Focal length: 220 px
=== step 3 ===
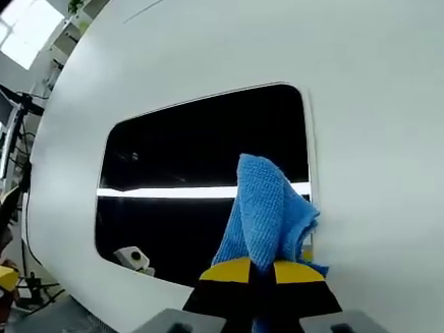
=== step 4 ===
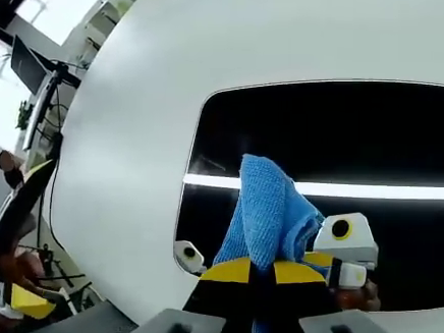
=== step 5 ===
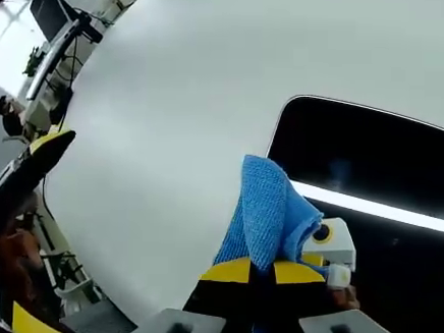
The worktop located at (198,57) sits 23.5 cm from the camera.
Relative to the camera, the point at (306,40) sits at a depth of 17.7 cm.
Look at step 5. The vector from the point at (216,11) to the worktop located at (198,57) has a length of 10.7 cm.
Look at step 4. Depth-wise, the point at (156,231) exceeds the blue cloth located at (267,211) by 8.3 cm.
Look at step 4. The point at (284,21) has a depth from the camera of 19.0 cm.
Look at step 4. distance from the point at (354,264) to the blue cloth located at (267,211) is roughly 6.4 cm
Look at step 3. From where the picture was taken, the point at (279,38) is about 18.0 cm away.
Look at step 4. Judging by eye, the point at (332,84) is 13.9 cm from the camera.
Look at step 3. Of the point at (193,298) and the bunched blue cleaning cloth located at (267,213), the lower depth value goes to the point at (193,298).
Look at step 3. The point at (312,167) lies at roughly 13.2 cm from the camera.
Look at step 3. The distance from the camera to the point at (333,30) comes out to 15.7 cm.
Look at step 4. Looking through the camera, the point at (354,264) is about 9.9 cm away.
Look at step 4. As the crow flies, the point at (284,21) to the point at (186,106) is 14.5 cm.
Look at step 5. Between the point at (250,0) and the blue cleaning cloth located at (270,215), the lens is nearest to the blue cleaning cloth located at (270,215).
